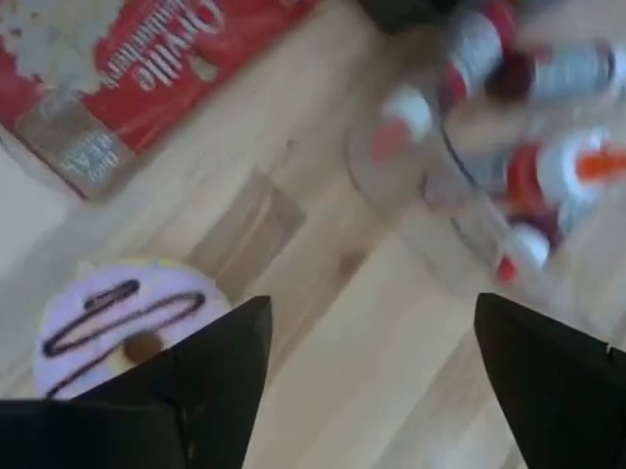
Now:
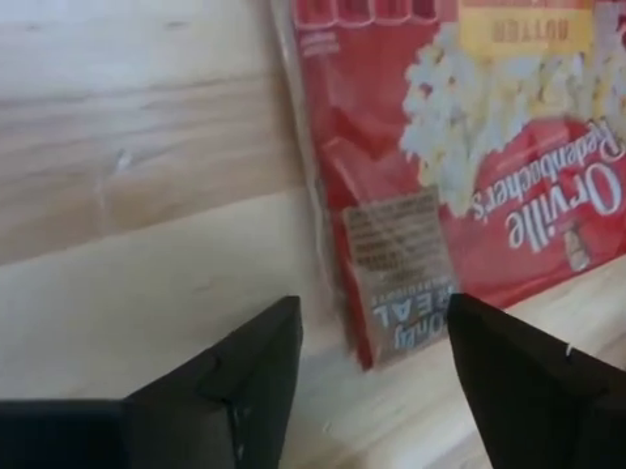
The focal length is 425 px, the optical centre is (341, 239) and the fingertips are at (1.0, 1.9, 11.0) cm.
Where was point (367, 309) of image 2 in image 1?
[62, 169]
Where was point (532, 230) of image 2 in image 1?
[160, 72]
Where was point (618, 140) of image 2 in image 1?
out of view
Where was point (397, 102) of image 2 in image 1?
[0, 52]
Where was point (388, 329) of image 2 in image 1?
[83, 174]
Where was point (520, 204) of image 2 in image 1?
[142, 60]
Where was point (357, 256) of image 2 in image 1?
[37, 144]
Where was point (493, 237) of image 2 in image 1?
[128, 92]
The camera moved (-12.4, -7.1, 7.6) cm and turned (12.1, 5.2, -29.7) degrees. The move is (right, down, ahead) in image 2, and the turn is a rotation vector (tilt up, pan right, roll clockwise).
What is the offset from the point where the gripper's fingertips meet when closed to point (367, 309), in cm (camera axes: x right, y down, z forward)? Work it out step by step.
In image 1: (62, 169)
Lens distortion: small
Corrected for the turn = (62, 169) rotated by (-12.1, -5.2, 29.7) degrees = (71, 114)
Shift in x = 71 − 367 = -296 px
Pixels from centre = 71 − 341 = -270 px
Depth = (focal length × move right − pixels from centre × move ahead) ÷ shift = (425 × (-12.4) − (-270) × 7.6) ÷ (-296) = (-5270 − (-2052)) ÷ (-296) = -3218 ÷ (-296) = 10.9 cm
Right of the camera = (x − centre x) × depth ÷ focal length = (367 − 341) × 10.9 ÷ 425 = 0.7 cm
Down from the camera = (y − centre y) × depth ÷ focal length = (309 − 239) × 10.9 ÷ 425 = 1.8 cm
Offset = (right, down, depth) − fingertips = (0.7, 1.8, 10.9) − (1.0, 1.9, 11.0) = (-0.3, -0.1, -0.1) cm
If I closed now, would that point be between the fingertips? yes
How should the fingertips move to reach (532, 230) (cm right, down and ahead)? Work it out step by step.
In image 1: (160, 72)
Lens distortion: small
Corrected for the turn = (160, 72) rotated by (-12.1, -5.2, 29.7) degrees = (212, 89)
Shift in x = 212 − 532 = -320 px
Pixels from centre = 212 − 341 = -129 px
Depth = (focal length × move right − pixels from centre × move ahead) ÷ shift = (425 × (-12.4) − (-129) × 7.6) ÷ (-320) = (-5270 − (-980.4)) ÷ (-320) = -4289.6 ÷ (-320) = 13.4 cm
Right of the camera = (x − centre x) × depth ÷ focal length = (532 − 341) × 13.4 ÷ 425 = 6.0 cm
Down from the camera = (y − centre y) × depth ÷ focal length = (230 − 239) × 13.4 ÷ 425 = -0.3 cm
Offset = (right, down, depth) − fingertips = (6.0, -0.3, 13.4) − (1.0, 1.9, 11.0) = (5.0, -2.2, 2.4) cm
If I closed now, would that point be between the fingertips? no
